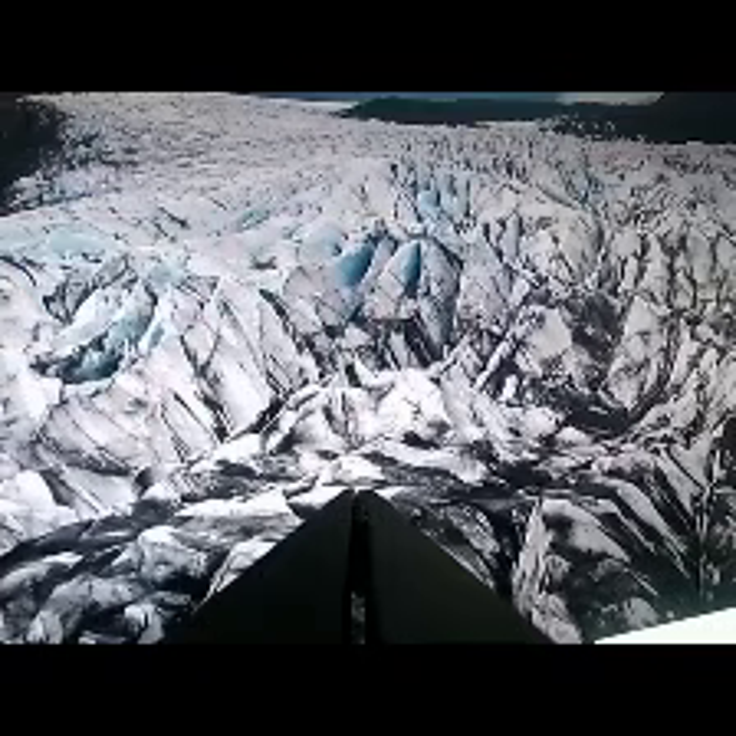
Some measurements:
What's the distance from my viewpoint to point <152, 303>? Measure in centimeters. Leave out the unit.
59.8

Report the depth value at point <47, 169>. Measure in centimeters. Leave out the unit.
60.9

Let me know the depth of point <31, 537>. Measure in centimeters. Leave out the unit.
52.3

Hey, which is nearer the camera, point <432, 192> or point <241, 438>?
point <241, 438>

